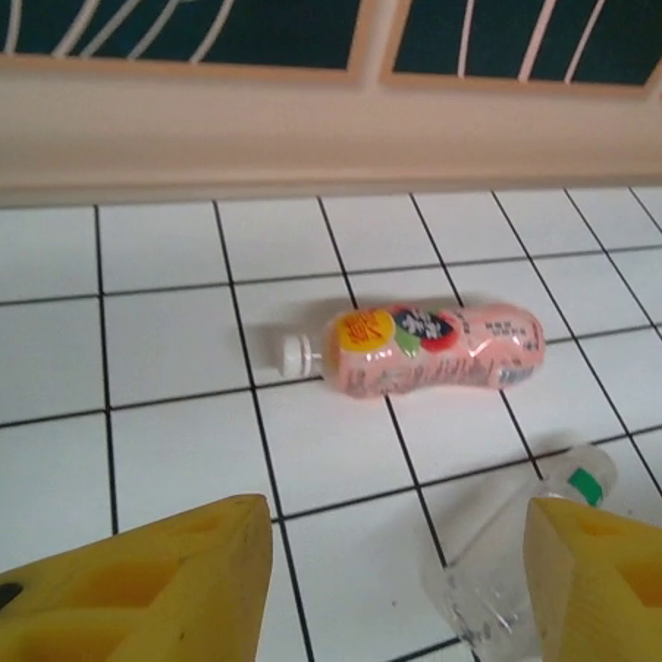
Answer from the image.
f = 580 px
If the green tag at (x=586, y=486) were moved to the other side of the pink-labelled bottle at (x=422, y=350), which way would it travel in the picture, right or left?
left
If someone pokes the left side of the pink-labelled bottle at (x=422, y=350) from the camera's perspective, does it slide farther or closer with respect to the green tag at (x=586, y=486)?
closer
